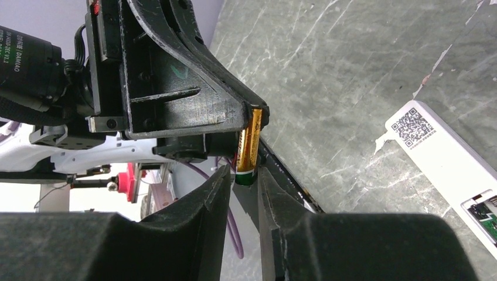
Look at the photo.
The lateral offset of the battery @ (x=251, y=134) from the gripper fingertips is 0.005 m right.
Depth-wise, along the approach, the black QR code lies in front of the fingers by 0.066 m.
The lateral shift required before the jaws line up with the black QR code is 0.144 m right.
